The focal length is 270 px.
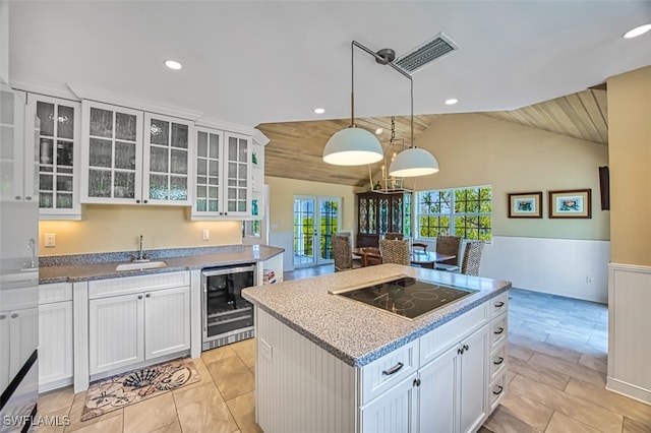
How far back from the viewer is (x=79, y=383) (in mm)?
2125

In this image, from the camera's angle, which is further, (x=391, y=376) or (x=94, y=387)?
(x=94, y=387)

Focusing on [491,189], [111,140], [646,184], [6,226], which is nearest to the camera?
[6,226]

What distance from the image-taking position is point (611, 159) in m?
2.24

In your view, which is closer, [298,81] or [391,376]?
[391,376]

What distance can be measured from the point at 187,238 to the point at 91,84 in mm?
1699

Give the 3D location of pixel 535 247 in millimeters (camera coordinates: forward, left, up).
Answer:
(5043, -3945, -583)

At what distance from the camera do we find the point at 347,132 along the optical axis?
5.65 ft

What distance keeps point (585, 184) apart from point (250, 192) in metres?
5.47

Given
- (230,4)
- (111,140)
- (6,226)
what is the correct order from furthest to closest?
1. (111,140)
2. (230,4)
3. (6,226)

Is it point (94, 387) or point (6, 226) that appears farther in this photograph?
point (94, 387)

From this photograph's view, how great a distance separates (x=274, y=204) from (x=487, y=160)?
4.86 metres

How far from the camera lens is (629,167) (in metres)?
2.14

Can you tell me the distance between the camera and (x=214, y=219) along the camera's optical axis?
320cm

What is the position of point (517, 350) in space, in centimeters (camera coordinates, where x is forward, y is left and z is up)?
(286, -204, -143)

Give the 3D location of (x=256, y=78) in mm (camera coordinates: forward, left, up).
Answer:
(2219, 567, 1139)

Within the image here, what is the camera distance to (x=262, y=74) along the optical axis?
2.16 m

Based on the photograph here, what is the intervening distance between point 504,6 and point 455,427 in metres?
2.33

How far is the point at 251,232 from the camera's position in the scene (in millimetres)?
5980

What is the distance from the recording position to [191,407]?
1.99 metres

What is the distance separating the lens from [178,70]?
6.84 feet

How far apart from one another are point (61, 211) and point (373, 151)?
8.91 ft

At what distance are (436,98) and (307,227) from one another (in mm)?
5247
